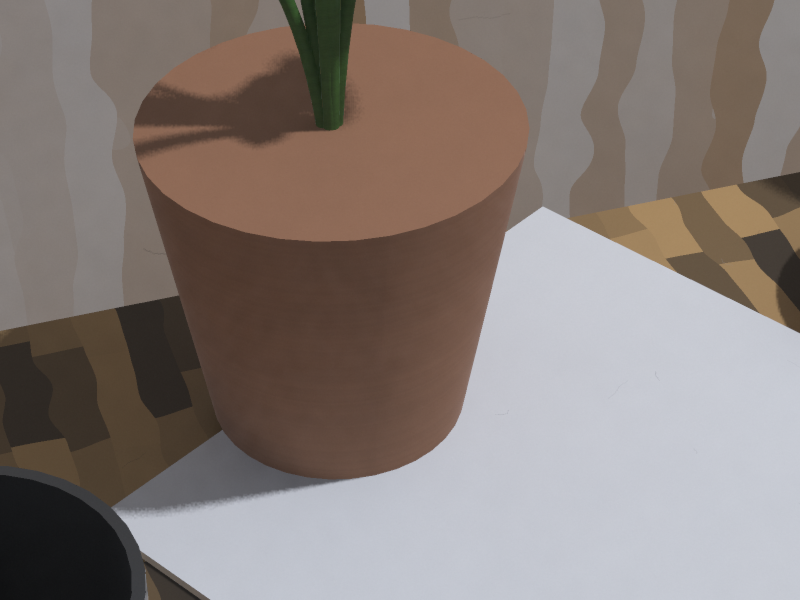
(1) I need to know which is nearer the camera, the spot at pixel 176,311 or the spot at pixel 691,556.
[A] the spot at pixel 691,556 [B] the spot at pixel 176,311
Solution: [A] the spot at pixel 691,556
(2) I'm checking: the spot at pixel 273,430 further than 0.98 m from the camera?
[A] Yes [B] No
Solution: [B] No
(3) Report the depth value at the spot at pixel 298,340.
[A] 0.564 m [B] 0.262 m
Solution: [A] 0.564 m
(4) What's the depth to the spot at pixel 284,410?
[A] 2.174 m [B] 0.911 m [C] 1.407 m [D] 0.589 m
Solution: [D] 0.589 m
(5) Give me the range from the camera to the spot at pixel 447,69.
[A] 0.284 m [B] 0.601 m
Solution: [B] 0.601 m
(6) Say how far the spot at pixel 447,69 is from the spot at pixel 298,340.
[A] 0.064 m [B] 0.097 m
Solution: [B] 0.097 m
